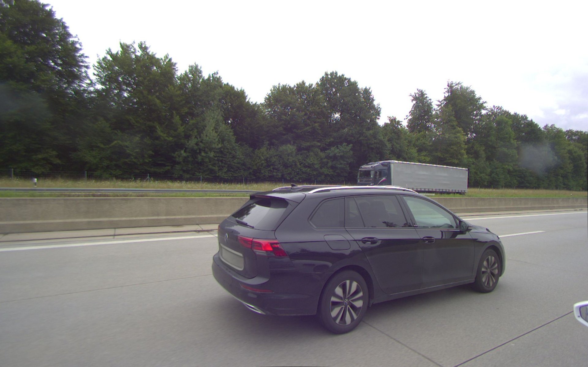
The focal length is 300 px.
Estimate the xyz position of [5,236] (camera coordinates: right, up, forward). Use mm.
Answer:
(-7315, -1225, 7590)

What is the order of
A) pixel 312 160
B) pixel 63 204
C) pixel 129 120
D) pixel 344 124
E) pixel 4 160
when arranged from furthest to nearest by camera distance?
pixel 344 124, pixel 312 160, pixel 129 120, pixel 4 160, pixel 63 204

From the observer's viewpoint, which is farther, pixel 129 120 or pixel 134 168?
pixel 129 120

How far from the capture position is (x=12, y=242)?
685 centimetres

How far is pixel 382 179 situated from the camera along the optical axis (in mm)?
30852

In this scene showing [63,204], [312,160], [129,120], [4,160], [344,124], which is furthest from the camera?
[344,124]

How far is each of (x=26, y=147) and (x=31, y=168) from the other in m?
2.80

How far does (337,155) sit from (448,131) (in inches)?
1564

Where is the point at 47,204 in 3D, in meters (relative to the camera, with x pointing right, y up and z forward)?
(-7.01, -0.50, 8.50)

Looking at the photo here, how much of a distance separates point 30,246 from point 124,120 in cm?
4087

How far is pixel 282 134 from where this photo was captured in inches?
2195

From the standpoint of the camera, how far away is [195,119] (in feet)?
145

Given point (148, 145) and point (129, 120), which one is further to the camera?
point (129, 120)

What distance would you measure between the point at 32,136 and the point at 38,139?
30.9 inches

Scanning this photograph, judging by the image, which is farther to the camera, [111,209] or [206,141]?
[206,141]

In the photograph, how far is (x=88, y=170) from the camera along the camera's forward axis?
3897 centimetres

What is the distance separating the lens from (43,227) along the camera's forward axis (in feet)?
27.5

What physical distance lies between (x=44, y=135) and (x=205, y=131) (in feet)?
60.7

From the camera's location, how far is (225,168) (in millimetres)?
47163

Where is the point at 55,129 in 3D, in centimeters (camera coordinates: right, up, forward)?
(-3030, 684, 3798)

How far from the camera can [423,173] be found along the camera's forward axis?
34.0 metres

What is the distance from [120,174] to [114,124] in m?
6.89

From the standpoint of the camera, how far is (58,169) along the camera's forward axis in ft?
131
